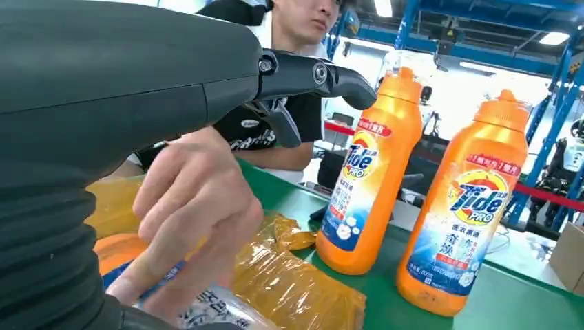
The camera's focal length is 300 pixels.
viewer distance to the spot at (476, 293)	15 inches
